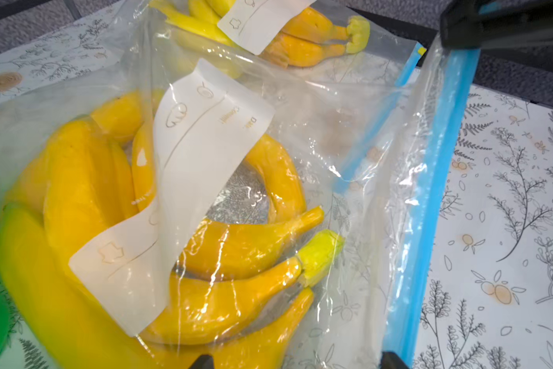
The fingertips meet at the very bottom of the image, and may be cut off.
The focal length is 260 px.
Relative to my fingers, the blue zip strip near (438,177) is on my right.
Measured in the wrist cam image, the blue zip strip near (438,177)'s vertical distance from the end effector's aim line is 5cm up.
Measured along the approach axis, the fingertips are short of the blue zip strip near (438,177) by 4cm.
